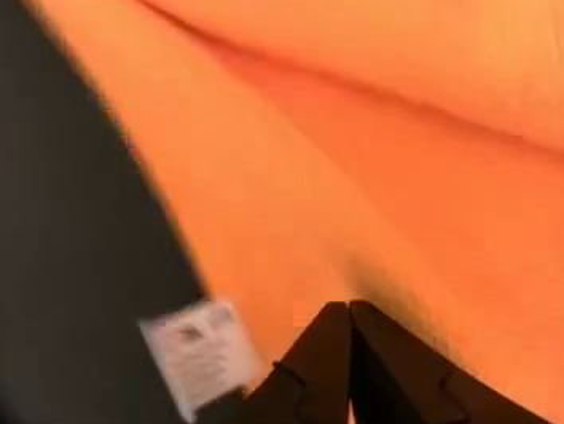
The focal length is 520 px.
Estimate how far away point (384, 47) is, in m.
0.11
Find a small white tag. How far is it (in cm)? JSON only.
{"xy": [199, 343], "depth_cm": 13.1}
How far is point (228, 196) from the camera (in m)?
0.13
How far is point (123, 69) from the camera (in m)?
0.13
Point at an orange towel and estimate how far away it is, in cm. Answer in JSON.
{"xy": [461, 133], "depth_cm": 11.7}
